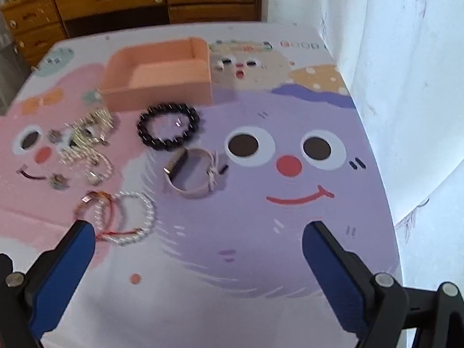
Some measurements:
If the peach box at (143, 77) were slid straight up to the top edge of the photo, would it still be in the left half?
yes
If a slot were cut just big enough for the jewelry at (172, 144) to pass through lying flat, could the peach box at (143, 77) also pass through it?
no
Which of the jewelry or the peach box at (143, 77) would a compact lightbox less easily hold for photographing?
the peach box
